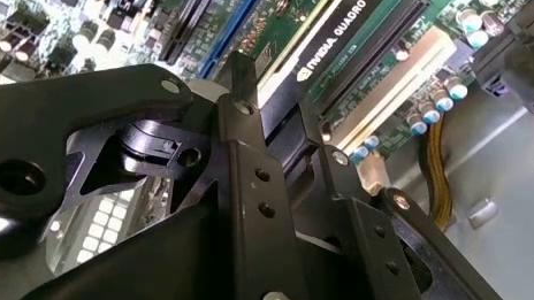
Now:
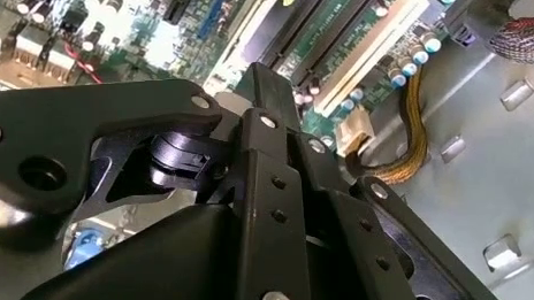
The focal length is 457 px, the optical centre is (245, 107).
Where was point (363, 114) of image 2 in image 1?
[378, 161]
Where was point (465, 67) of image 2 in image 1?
[496, 118]
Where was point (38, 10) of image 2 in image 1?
[21, 48]
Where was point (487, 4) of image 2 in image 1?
[529, 58]
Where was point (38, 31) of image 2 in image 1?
[23, 68]
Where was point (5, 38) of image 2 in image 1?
out of view
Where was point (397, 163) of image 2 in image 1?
hidden
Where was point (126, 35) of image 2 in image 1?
hidden
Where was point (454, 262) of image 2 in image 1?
on the gripper
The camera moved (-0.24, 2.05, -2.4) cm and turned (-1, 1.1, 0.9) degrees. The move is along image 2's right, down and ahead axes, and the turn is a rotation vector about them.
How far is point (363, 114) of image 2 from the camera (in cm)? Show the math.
In image 1: (378, 161)
Lens distortion: small
Without the rotation = (378, 161) rotated by (1, -1.1, -0.9) degrees = (369, 151)
Parallax in y = 151 - 114 = 37 px
Pixels from centre = 151 - 107 = 44 px
Depth = (focal length * move down - pixels from centre * move ahead) / parallax = (457 * 2.05 - 44 * (-2.4)) / 37 = (936.85 - (-105.6)) / 37 = 1042.45 / 37 = 28.2 cm
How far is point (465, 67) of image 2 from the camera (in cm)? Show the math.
In image 1: (496, 118)
Lens distortion: small
Without the rotation = (496, 118) rotated by (1, -1.1, -0.9) degrees = (485, 106)
Parallax in y = 106 - 67 = 39 px
Pixels from centre = 106 - 107 = -1 px
Depth = (focal length * move down - pixels from centre * move ahead) / parallax = (457 * 2.05 - (-1) * (-2.4)) / 39 = (936.85 - 2.4) / 39 = 934.45 / 39 = 24.0 cm
